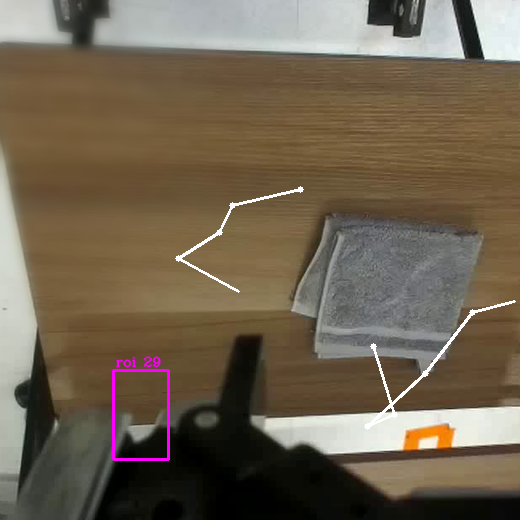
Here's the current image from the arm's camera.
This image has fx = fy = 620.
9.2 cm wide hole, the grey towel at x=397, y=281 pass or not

No.

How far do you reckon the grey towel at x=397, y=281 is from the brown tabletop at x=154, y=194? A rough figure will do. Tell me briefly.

roughly 29 cm

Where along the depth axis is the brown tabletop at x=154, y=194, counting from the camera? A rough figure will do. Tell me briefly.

Roughly 63 cm.

